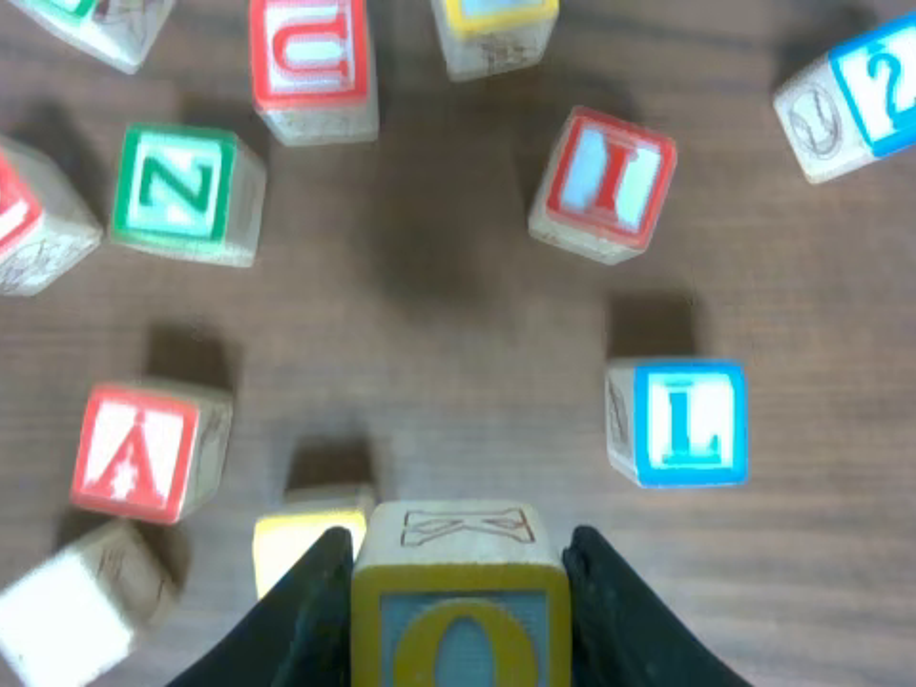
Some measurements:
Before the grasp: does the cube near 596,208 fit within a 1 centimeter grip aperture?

no

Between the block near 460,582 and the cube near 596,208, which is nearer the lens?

the block

